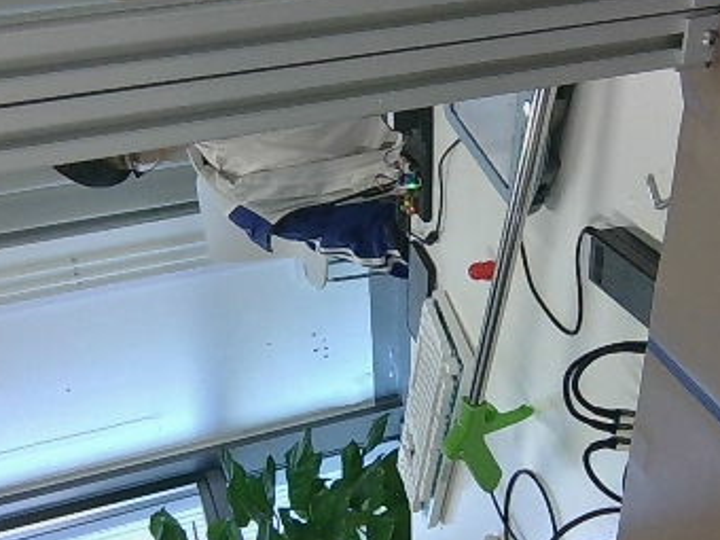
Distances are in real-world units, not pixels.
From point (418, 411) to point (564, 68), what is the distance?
37.18 inches

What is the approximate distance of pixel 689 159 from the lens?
58.4 centimetres

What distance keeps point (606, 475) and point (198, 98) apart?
1.940 feet

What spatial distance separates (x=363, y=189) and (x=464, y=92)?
1146 mm

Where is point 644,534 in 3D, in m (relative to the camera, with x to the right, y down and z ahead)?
(0.216, 0.201, 0.727)

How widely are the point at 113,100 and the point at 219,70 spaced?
4.8 centimetres

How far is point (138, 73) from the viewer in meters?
0.44

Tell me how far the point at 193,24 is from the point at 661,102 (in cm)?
41.7

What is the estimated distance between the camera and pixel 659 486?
0.69 metres

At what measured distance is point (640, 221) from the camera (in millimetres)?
790

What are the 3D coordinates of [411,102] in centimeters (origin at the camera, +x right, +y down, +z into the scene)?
(2.6, -8.2, 49.0)

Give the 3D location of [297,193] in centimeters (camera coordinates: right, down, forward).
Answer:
(-10.0, -12.2, 160.3)

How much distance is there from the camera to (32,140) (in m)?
0.44

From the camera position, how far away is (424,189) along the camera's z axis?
1.26m

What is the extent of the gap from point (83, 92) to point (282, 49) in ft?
0.29

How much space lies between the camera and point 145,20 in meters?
0.44

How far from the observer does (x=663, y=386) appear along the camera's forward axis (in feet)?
2.17

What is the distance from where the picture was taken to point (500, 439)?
119.2cm
